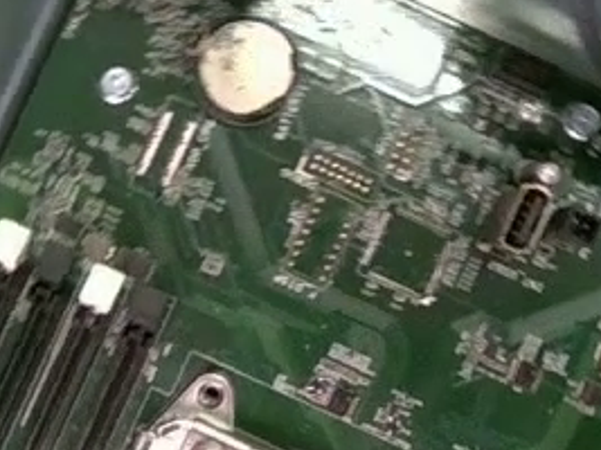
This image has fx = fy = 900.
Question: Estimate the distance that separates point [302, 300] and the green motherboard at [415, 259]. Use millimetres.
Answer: 26 mm

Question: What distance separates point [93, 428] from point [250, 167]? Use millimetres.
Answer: 66 mm

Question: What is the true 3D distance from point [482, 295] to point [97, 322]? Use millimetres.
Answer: 83 mm

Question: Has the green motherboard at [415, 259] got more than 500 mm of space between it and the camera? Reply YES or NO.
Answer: NO

